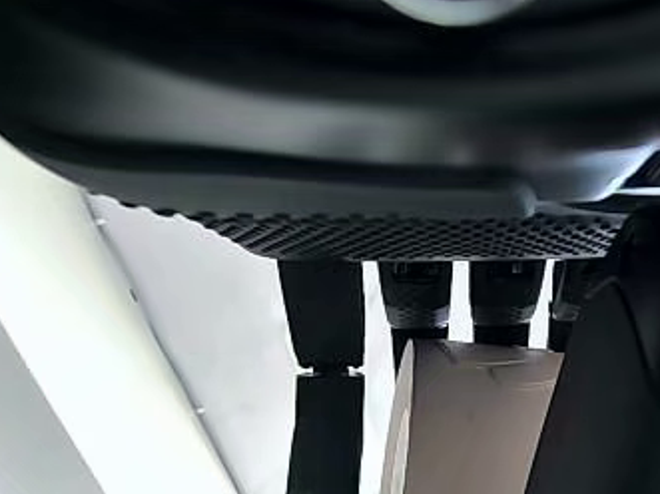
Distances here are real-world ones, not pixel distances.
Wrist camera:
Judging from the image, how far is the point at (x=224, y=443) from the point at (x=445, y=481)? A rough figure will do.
55 centimetres.
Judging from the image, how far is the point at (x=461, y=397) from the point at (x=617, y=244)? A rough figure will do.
6 centimetres.
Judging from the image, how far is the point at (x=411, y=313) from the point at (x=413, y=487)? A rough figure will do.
5 centimetres.
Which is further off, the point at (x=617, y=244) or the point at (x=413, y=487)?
The point at (x=413, y=487).
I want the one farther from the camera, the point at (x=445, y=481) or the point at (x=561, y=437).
The point at (x=445, y=481).
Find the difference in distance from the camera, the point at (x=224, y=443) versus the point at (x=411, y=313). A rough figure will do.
47 centimetres.
